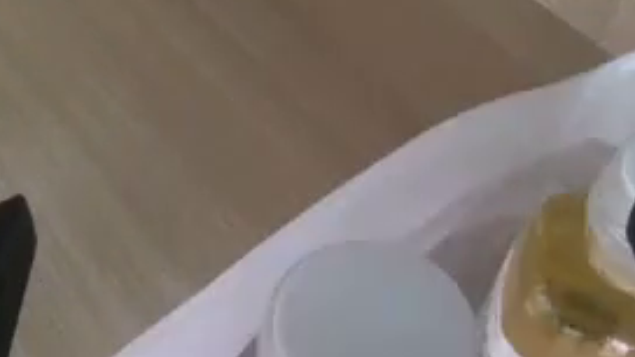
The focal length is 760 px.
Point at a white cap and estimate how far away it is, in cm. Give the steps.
Pixel: (367, 341)
Endpoints: (257, 355), (477, 355)
Span in pixels = 477 - 257 = 220 px
Real span: about 3.9 cm
Depth = focal length * real span / span in pixels = 760 * 3.9 / 220 = 13.5 cm
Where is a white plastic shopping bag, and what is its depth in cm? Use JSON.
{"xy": [449, 197], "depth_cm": 30.6}
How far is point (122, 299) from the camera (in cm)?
36.4
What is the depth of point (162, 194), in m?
0.402
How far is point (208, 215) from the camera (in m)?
0.395
